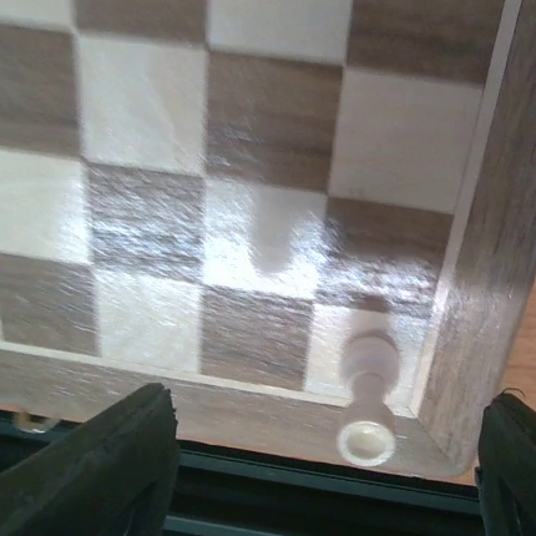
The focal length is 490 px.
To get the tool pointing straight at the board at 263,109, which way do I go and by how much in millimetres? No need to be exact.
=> Left by 16 millimeters; up by 51 millimeters
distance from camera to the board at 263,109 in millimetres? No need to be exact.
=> 112 millimeters
